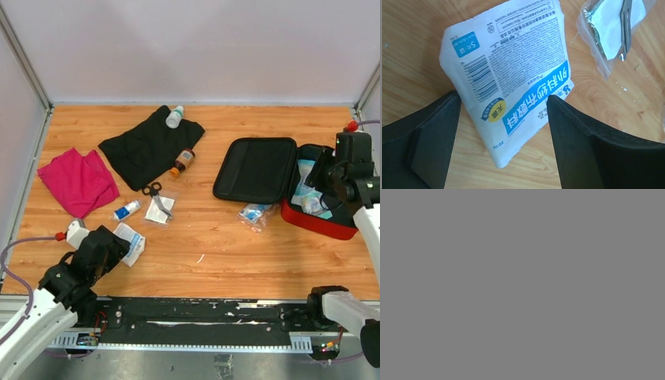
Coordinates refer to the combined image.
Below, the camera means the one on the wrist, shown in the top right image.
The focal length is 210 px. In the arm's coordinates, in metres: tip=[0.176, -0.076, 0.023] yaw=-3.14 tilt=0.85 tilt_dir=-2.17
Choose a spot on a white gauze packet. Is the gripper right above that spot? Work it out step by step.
White gauze packet: at (512, 76)
Spot straight below the gripper: (502, 98)
Offset right in the picture ≈ 0.010 m
Offset up in the picture ≈ 0.015 m
Picture right, in the arm's axes = (cos(yaw), sin(yaw)) = (cos(-3.14), sin(-3.14)) = (-1.000, -0.002)
Picture up, in the arm's axes = (-sin(yaw), cos(yaw)) = (0.002, -1.000)
Move = offset right * picture right + offset up * picture up = 0.010 * (-1.000, -0.002) + 0.015 * (0.002, -1.000) = (-0.010, -0.015) m
New position = tip + move = (0.176, -0.076) + (-0.010, -0.015) = (0.166, -0.091) m
Distance to move = sqrt((-0.010)^2 + (-0.015)^2) = 0.018 m
Lined up (within 0.02 m)? 0.018 < 0.02, so yes
